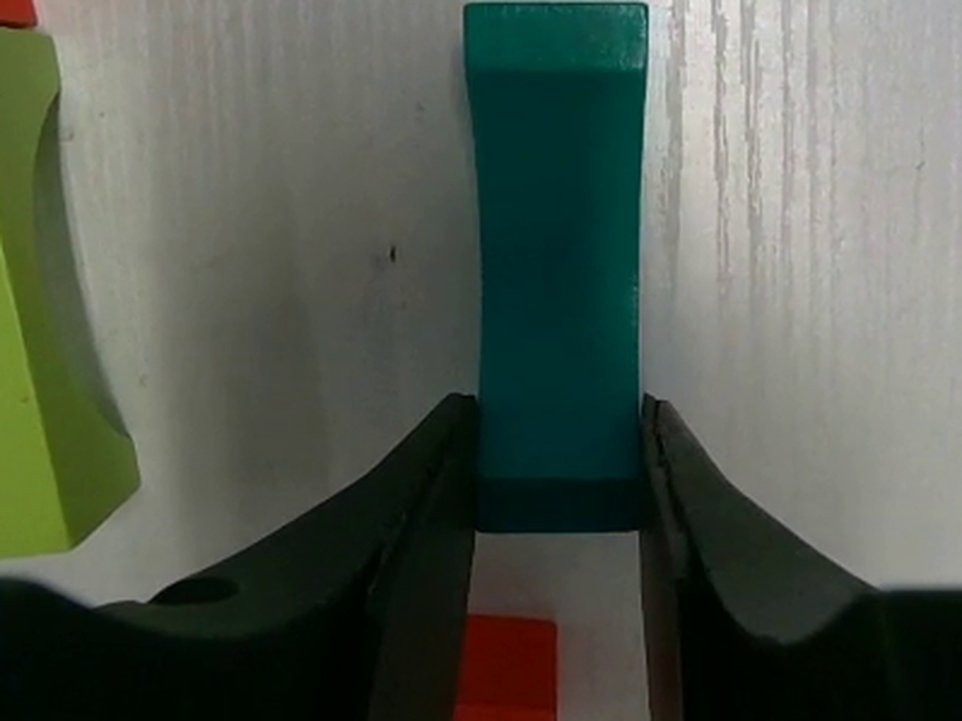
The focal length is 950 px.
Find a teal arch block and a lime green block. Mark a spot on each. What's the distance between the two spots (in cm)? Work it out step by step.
Teal arch block: at (555, 68), depth ≈ 12.9 cm
Lime green block: at (3, 461), depth ≈ 13.3 cm
Difference across the image ≈ 9.6 cm
Depth difference = 13.3 - 12.9 = 0.4 cm
Total distance = √(difference across the image² + depth difference²) = √(9.6² + 0.4²) = 9.6 cm
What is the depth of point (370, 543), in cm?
8.9
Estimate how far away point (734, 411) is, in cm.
16.2
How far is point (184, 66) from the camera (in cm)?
14.6
